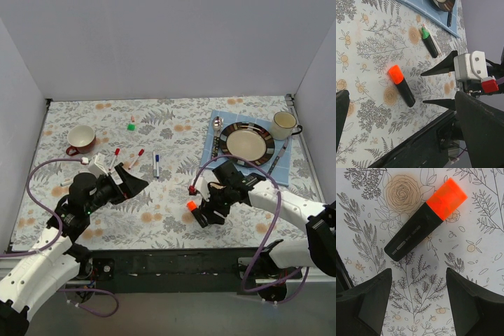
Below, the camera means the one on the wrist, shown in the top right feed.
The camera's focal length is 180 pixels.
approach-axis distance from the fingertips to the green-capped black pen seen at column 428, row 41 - 29.7 centimetres
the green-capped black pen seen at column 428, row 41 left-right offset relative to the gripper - 6.8 centimetres right
